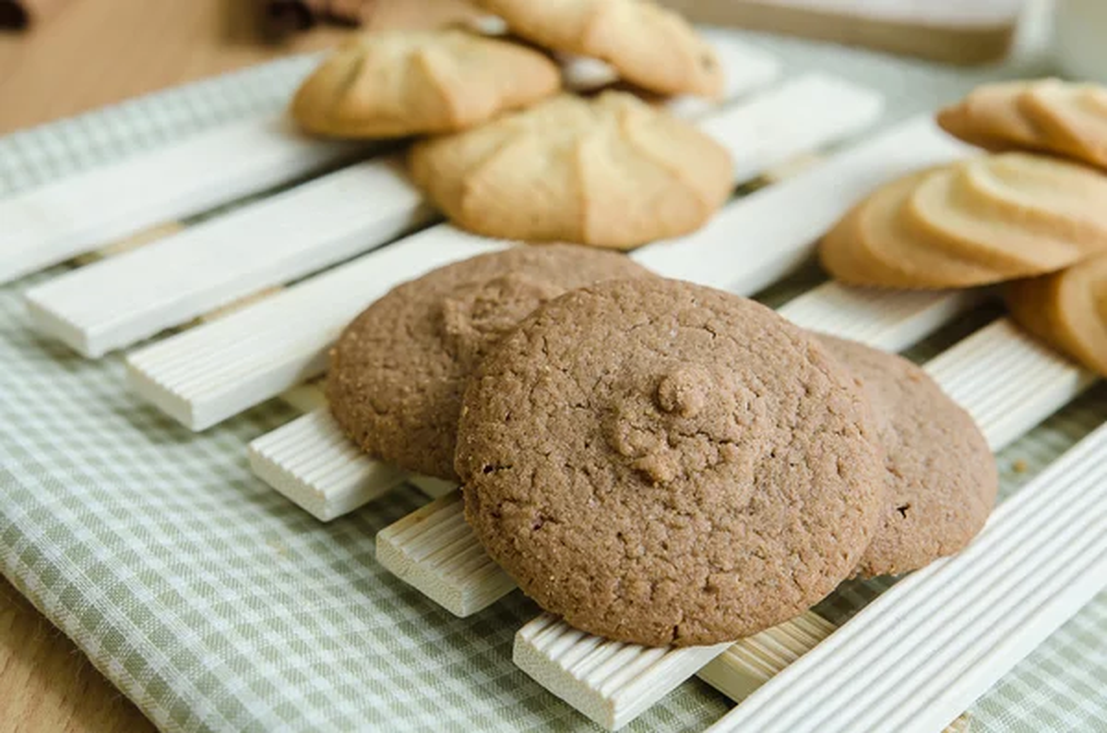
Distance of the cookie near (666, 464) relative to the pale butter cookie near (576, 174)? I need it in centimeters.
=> From the pale butter cookie near (576, 174) to the cookie near (666, 464) it is 9.2 centimetres.
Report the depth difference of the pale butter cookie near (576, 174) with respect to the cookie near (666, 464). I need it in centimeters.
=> The pale butter cookie near (576, 174) is more remote from the camera than the cookie near (666, 464) by 7.7 centimetres.
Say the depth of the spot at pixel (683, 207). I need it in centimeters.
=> The camera sees the spot at pixel (683, 207) at a depth of 35.6 centimetres.
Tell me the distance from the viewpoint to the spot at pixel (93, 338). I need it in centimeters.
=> Along the camera's viewing axis, the spot at pixel (93, 338) is 32.7 centimetres out.
